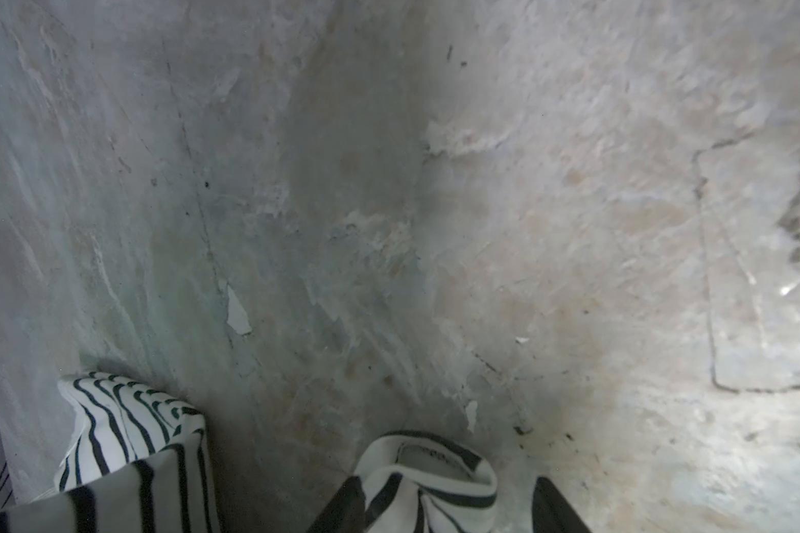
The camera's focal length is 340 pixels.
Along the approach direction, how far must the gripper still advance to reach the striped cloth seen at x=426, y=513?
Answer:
0.5 cm from the fingertips.
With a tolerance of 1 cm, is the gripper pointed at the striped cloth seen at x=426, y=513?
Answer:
no
